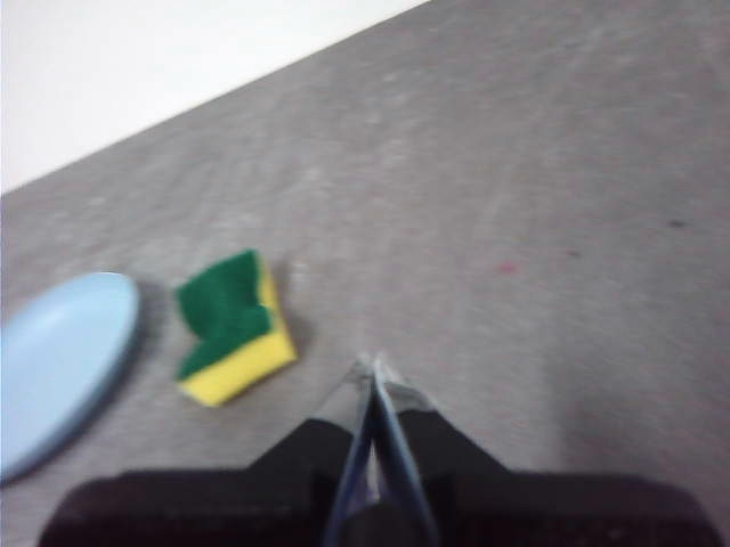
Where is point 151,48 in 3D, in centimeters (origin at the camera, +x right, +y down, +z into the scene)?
(-32.7, -32.9, 75.9)

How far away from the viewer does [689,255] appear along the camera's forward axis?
0.258 meters

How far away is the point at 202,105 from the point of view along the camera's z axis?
0.797 meters

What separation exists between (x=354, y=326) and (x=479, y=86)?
0.273 metres

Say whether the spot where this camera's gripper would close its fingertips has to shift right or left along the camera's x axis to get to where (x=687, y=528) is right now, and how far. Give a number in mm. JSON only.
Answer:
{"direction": "right", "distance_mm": 33}

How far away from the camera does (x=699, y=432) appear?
203 mm

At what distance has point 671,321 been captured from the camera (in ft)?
0.782

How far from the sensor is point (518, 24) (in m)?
0.525

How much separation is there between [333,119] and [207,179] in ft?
0.528

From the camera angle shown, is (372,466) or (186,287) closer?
(372,466)

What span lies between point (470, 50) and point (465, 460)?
521 millimetres

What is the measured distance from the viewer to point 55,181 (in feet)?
2.785

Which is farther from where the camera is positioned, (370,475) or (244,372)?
(244,372)

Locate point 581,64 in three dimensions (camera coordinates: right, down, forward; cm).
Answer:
(16.9, -17.0, 42.2)

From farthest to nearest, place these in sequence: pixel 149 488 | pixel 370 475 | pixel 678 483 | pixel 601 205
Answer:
1. pixel 601 205
2. pixel 678 483
3. pixel 370 475
4. pixel 149 488

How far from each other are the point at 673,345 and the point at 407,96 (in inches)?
14.58

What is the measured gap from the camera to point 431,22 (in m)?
0.633

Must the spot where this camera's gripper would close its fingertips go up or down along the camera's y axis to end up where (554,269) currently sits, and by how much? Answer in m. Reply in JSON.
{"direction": "up", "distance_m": 0.027}

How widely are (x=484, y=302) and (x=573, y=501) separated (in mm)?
242

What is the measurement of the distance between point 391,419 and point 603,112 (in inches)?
13.51

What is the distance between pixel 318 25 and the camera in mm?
730

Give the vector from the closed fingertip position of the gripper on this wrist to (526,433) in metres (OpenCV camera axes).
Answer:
(0.068, 0.047, 0.097)

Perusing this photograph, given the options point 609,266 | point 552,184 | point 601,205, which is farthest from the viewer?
point 552,184

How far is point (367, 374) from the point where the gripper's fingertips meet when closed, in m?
0.016

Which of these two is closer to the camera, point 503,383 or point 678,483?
point 678,483

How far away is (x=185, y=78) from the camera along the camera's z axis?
2.587 feet

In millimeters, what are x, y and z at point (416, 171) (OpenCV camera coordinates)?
(35, -81, 415)
